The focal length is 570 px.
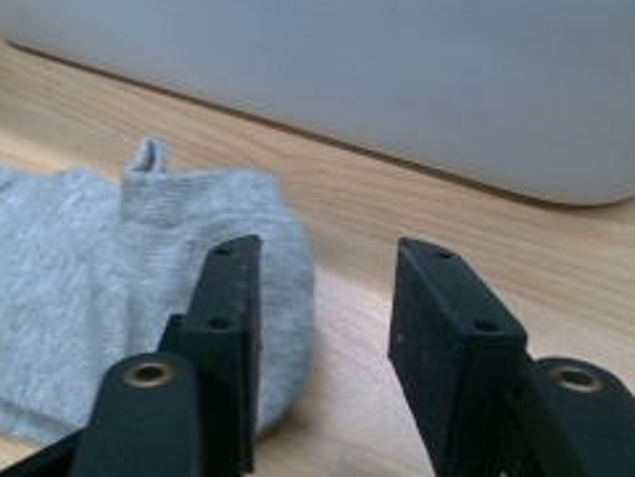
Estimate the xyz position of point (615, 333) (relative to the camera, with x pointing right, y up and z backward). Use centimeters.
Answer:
(7.2, -2.3, -14.2)

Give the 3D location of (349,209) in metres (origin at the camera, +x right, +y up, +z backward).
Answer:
(0.009, 0.009, -0.177)

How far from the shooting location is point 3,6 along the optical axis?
0.787 feet

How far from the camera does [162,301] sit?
13.3cm

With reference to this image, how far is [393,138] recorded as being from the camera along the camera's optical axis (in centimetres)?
17.6

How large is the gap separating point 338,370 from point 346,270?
0.031 m

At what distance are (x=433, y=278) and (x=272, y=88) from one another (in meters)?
0.119

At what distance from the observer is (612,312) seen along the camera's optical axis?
14.6 cm

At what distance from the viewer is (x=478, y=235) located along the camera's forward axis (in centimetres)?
16.5

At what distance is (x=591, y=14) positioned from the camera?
121mm

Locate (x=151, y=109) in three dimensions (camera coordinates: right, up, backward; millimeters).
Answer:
(-65, 50, -221)

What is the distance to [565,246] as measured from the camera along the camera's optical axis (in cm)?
16.0

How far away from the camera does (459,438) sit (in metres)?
0.077

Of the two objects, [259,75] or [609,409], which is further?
[259,75]

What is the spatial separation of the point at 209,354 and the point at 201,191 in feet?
0.232

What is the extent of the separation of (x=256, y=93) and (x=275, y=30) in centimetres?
2.9

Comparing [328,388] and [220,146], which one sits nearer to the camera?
[328,388]

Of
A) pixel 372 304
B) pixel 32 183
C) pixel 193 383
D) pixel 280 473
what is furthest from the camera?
pixel 32 183

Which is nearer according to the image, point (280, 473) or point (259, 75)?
point (280, 473)

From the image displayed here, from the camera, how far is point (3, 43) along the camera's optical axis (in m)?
0.268

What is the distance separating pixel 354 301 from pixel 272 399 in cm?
4.3

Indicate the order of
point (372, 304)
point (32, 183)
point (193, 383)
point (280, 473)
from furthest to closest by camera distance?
point (32, 183), point (372, 304), point (280, 473), point (193, 383)
